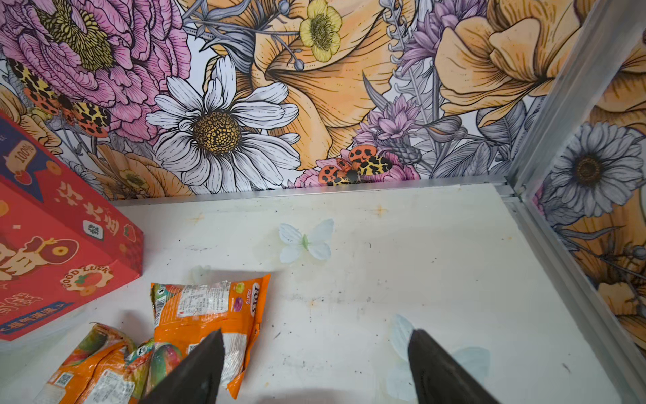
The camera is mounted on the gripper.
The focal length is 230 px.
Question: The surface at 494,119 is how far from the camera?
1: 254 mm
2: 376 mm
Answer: 2

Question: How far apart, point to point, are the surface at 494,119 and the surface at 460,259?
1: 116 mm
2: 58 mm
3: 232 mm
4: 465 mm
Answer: 3

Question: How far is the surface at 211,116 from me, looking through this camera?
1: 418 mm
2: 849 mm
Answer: 1

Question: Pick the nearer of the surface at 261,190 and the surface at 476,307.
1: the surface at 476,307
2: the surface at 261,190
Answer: 1

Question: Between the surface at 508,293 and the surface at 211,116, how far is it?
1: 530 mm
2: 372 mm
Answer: 1

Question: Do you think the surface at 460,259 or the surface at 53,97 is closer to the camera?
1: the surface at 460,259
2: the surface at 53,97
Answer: 1

